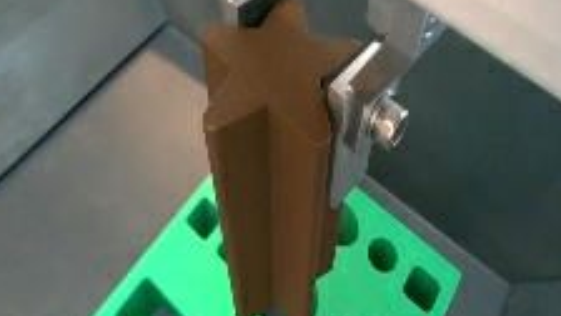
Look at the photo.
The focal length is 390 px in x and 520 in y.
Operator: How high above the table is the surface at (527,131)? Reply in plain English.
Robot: It's 113 mm up.
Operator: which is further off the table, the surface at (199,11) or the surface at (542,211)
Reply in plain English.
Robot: It's the surface at (542,211).
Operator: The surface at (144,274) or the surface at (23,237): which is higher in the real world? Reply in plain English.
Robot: The surface at (144,274) is higher.
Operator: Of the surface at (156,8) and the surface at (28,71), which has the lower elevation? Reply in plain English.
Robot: It's the surface at (156,8).
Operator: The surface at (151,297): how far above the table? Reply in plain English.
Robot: It's 23 mm up.
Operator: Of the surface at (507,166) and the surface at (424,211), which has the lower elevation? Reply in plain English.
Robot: The surface at (424,211) is lower.
